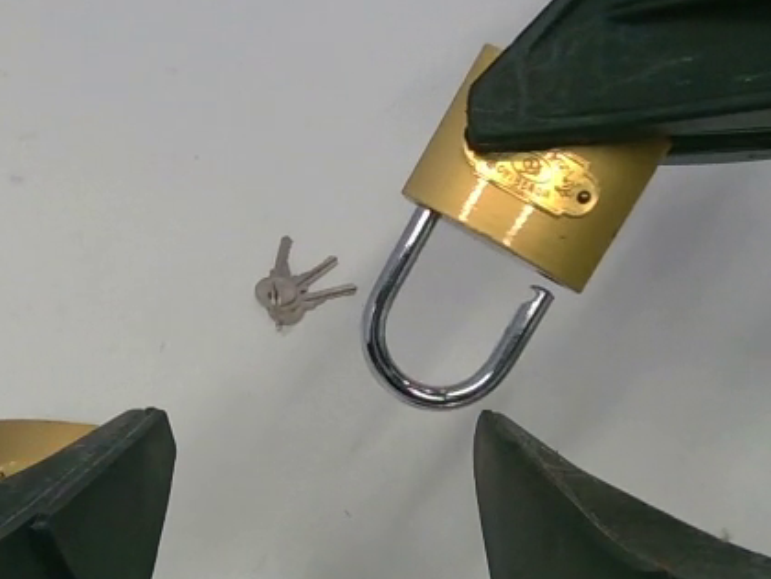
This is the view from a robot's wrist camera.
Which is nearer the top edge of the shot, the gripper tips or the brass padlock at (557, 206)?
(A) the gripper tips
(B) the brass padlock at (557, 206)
B
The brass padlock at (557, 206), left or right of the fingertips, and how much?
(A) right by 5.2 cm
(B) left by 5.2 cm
A
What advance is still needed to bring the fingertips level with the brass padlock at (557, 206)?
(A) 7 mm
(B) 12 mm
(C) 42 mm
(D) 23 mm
C
